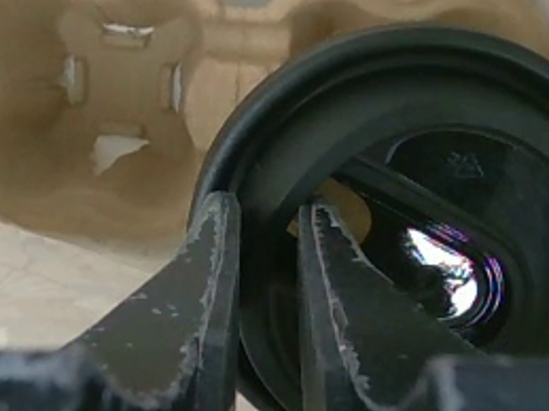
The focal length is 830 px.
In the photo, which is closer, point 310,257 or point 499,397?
point 499,397

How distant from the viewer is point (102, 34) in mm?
274

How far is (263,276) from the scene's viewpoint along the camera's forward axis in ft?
0.474

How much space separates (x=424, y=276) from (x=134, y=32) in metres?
0.152

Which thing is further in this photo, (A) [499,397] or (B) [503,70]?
(B) [503,70]

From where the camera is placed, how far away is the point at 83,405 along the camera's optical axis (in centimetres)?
4.1

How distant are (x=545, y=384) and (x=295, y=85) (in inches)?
4.63

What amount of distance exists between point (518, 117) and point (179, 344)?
0.278 ft

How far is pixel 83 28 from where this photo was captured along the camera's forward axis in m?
0.272

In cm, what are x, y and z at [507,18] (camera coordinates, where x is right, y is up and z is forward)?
(6.9, 5.5, 23.9)

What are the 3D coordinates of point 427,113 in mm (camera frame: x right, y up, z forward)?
(26, 16, 141)

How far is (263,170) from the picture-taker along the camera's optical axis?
14.8 centimetres

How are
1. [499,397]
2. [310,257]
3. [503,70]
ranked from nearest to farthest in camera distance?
[499,397]
[310,257]
[503,70]

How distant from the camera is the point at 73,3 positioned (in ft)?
0.847

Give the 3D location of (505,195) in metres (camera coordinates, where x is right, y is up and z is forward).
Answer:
(0.042, 0.002, 0.151)

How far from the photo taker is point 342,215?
0.507 feet

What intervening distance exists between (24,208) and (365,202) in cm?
16.7

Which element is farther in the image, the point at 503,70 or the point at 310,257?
the point at 503,70

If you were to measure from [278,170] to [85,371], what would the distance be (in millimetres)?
106

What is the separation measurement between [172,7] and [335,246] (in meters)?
0.160

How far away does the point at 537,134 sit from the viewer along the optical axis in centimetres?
14.4

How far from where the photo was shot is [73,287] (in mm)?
271

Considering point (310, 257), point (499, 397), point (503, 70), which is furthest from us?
point (503, 70)
